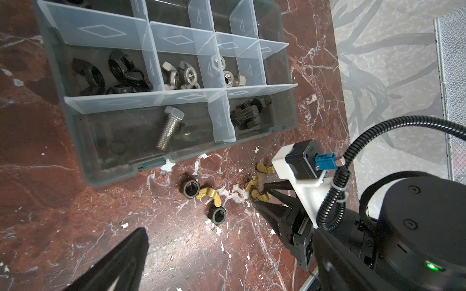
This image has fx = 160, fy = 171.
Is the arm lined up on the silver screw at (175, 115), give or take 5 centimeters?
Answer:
no
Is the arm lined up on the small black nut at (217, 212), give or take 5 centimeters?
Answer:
no
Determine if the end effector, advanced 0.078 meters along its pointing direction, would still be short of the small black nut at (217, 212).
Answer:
yes
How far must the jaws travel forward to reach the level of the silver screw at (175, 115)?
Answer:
13.0 centimeters
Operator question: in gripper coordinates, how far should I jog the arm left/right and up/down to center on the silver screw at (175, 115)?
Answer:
6.6 centimeters to the left and 2.9 centimeters up
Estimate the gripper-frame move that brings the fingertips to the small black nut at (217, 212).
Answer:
1.9 centimeters to the left, 10.5 centimeters down and 11.4 centimeters forward
